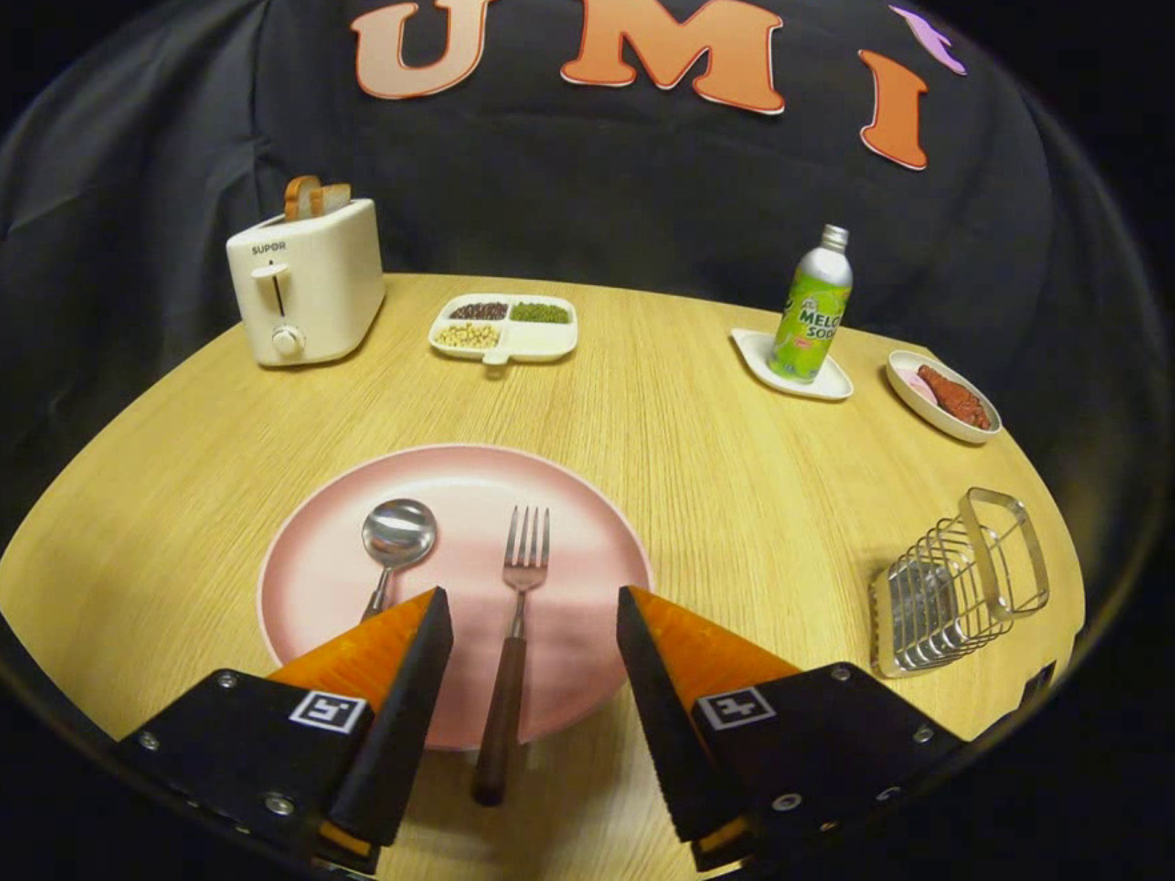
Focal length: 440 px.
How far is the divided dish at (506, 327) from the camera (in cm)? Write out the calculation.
Real size ≈ 16.6 cm
Edge pixels: (430, 329), (578, 329)
Size in pixels = 578 − 430 = 148 px
Distance from the camera = focal length × real size ÷ size in pixels = 440 × 16.6 ÷ 148 = 49.4 cm
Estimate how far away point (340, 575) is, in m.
0.215
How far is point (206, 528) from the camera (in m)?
0.233
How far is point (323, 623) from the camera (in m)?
0.188
